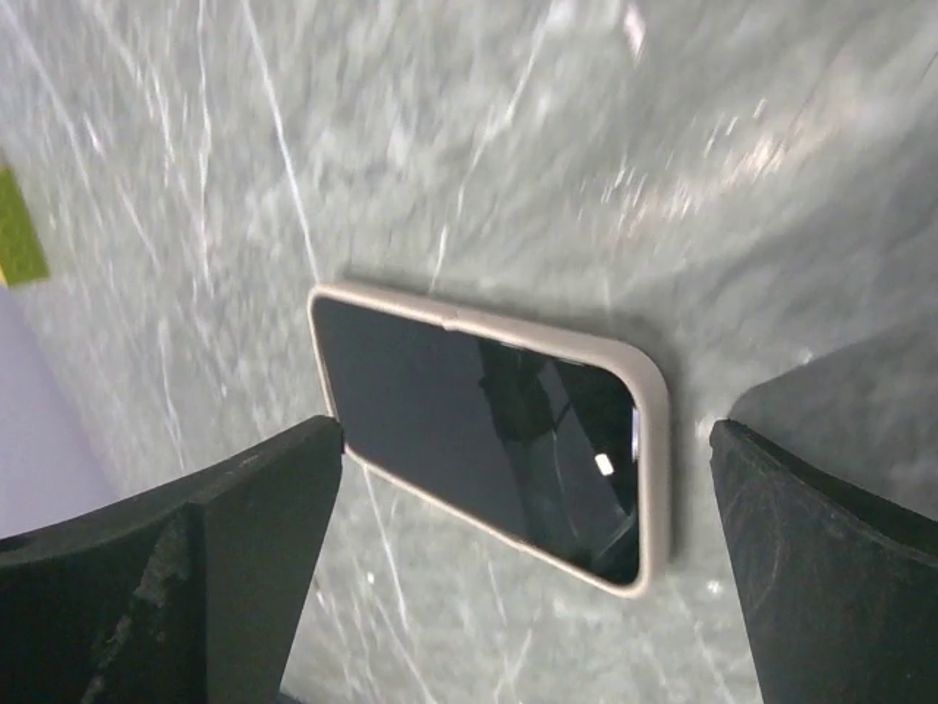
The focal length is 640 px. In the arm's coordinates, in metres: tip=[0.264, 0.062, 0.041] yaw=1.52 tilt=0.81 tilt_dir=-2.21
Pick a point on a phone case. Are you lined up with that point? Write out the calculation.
Phone case: pixel (594, 351)
Going straight down, the gripper lands at: (581, 393)
Offset right in the picture ≈ 0.002 m
Offset up in the picture ≈ 0.012 m
Picture right, in the arm's axes = (cos(yaw), sin(yaw)) = (cos(1.52), sin(1.52)) = (0.051, 0.999)
Picture up, in the arm's axes = (-sin(yaw), cos(yaw)) = (-0.999, 0.051)
Move = offset right · picture right + offset up · picture up = 0.002 · (0.051, 0.999) + 0.012 · (-0.999, 0.051) = (-0.012, 0.003) m
Target = tip + move = (0.264, 0.062) + (-0.012, 0.003) = (0.252, 0.065) m
Length of the move = √((-0.012)² + 0.003²) = 0.012 m
Lined up (within 0.02 m)? 0.012 < 0.02, so yes
